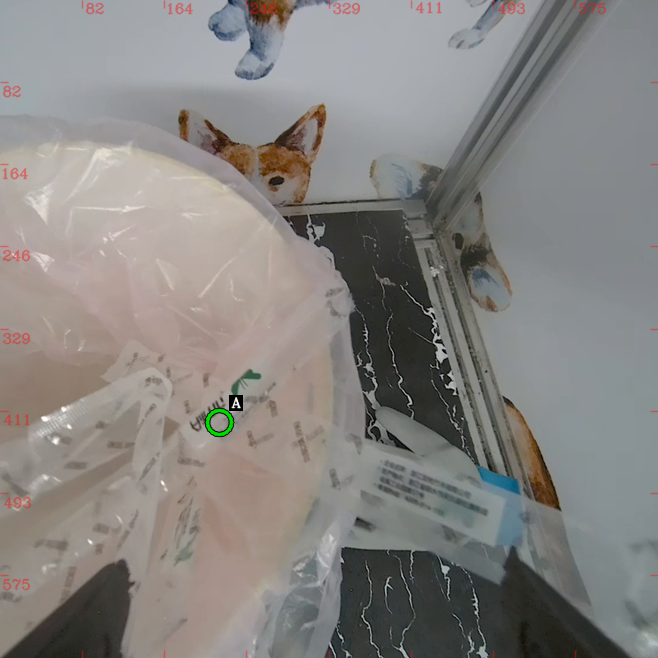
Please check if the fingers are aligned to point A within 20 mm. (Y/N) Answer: N
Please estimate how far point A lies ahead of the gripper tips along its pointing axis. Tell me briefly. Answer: 65 mm or so.
